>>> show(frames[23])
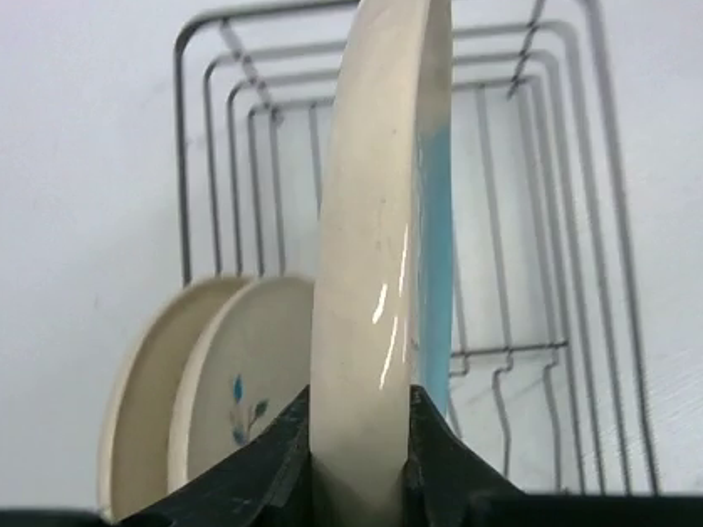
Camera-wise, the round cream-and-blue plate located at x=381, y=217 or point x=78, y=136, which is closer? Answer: the round cream-and-blue plate located at x=381, y=217
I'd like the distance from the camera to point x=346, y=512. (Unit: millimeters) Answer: roughly 102 mm
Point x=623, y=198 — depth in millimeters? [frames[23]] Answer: roughly 462 mm
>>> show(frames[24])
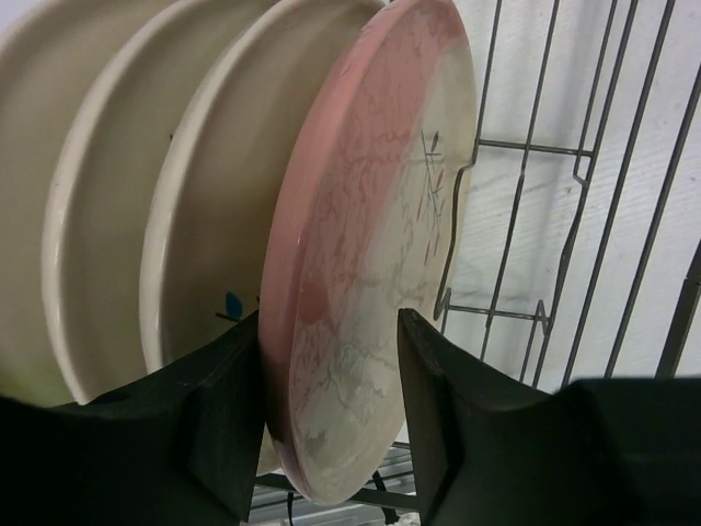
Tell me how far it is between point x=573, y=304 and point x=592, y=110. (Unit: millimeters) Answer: roughly 129 mm
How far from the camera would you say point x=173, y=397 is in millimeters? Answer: roughly 72 mm
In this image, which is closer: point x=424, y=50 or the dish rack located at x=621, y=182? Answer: point x=424, y=50
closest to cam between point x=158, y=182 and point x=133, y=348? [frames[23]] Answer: point x=133, y=348
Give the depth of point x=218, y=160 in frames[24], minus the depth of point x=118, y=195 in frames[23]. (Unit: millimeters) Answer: -395 mm
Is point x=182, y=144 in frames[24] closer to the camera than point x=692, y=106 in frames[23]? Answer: yes
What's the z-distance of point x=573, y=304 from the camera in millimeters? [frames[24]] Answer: roughly 299 mm
